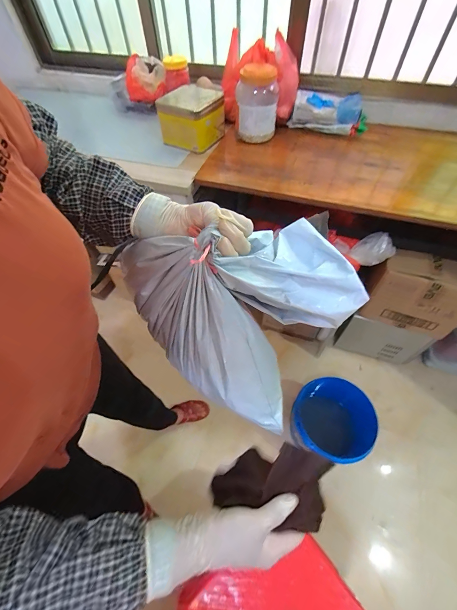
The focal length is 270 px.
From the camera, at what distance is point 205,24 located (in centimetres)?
104.6

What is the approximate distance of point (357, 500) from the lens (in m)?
1.006

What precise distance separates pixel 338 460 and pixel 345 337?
554 millimetres

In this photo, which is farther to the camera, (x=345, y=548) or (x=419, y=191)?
(x=345, y=548)

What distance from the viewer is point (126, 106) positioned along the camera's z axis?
1.171 meters

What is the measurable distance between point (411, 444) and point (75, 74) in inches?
87.42

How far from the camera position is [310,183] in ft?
2.620

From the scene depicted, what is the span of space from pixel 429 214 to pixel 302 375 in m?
0.818

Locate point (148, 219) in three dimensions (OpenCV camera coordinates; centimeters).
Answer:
(-10.2, -10.9, 34.1)

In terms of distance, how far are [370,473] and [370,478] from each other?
0.73 inches

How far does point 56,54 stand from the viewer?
1324 mm

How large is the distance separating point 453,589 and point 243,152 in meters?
1.579

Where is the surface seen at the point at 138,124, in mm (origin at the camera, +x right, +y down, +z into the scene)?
(-400, -801, 1190)

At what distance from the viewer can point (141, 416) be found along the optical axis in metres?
0.782

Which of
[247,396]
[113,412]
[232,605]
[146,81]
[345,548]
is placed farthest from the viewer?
[146,81]

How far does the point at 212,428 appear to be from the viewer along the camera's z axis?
109.8cm

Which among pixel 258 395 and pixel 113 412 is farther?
pixel 113 412

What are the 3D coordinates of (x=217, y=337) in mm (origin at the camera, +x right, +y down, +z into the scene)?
(-13, 38, 311)

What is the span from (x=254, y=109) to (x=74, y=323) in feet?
3.014

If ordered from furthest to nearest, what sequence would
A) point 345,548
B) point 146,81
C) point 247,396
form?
point 146,81
point 345,548
point 247,396

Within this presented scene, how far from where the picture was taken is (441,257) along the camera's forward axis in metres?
0.866

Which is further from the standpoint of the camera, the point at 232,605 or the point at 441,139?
the point at 441,139

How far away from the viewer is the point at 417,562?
892mm
